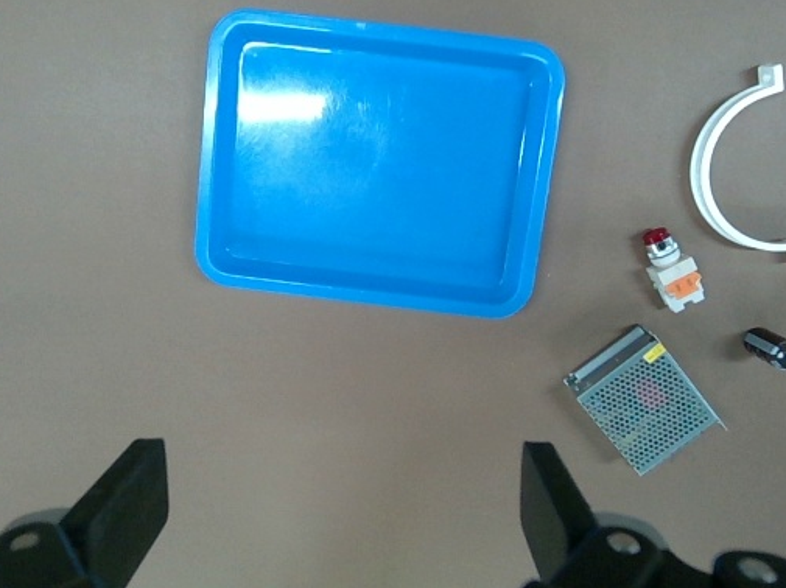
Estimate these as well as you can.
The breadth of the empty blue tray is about 337 millimetres.
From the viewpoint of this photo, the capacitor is 581 millimetres away.
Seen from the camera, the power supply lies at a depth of 596 millimetres.
